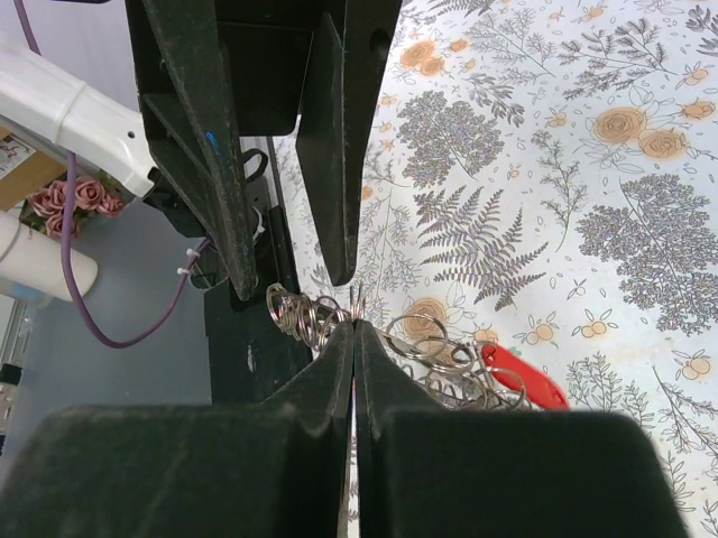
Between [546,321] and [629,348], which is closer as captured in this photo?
[629,348]

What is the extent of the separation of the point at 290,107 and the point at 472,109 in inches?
13.41

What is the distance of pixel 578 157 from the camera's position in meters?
0.383

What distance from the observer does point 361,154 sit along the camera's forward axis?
0.483 feet

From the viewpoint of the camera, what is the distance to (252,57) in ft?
0.523

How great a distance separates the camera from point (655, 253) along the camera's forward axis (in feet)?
1.040

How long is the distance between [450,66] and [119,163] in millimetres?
376

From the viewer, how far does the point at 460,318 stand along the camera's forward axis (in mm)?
367

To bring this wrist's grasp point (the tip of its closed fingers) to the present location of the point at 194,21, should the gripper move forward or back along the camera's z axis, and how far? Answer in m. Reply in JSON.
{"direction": "back", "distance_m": 0.031}

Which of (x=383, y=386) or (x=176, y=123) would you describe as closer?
(x=383, y=386)

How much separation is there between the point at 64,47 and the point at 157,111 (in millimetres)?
630

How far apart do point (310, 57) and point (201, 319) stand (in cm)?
42.4

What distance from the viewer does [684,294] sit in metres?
0.297

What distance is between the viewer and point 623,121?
0.377m

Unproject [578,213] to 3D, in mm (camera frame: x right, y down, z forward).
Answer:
(179, -50, 359)

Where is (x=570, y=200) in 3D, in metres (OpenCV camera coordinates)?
(0.177, -0.062, 0.368)

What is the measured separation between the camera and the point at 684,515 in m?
0.248

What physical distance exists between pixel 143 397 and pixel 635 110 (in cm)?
58.8

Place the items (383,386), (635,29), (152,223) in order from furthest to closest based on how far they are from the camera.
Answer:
1. (152,223)
2. (635,29)
3. (383,386)

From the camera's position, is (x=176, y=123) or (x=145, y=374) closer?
(x=176, y=123)

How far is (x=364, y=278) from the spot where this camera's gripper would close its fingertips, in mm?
286

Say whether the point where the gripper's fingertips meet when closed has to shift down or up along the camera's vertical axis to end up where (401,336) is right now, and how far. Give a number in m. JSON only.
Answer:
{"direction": "down", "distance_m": 0.036}

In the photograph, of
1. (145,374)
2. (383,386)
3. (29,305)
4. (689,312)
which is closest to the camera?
(383,386)

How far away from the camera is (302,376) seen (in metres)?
0.095

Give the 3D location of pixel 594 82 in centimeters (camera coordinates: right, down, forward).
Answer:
(22.1, -18.0, 41.0)

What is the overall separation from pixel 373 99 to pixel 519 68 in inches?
15.46

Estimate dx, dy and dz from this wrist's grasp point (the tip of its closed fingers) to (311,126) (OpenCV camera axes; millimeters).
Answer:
(-17, -76, 19)
